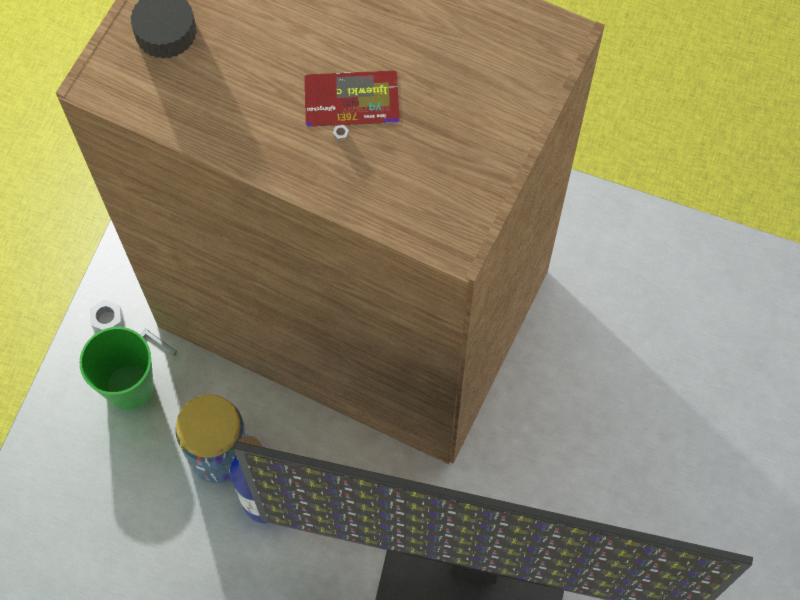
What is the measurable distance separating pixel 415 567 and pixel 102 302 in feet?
1.732

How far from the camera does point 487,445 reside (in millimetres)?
1912

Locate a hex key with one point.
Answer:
(158,341)

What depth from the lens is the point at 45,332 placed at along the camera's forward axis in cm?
263.5

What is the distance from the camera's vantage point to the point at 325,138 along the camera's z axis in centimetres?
138.6

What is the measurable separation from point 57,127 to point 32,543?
1.113m

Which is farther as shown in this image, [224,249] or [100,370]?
[100,370]

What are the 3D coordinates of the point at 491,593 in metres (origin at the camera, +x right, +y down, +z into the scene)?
(0.110, 0.354, 1.834)

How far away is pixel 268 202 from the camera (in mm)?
1387

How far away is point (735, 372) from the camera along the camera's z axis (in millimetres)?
1946

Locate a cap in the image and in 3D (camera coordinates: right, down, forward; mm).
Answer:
(163, 27), at (-218, -251, 1400)

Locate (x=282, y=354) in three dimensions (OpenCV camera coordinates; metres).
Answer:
(-0.140, 0.065, 1.812)

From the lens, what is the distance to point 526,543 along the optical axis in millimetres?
1559

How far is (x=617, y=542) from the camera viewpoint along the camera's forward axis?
1.468 m

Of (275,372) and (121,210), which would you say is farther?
(275,372)

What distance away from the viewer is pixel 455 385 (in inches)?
63.30

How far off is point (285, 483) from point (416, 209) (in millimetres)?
359

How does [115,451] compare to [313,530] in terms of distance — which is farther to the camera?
[115,451]

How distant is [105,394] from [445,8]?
68.5 cm
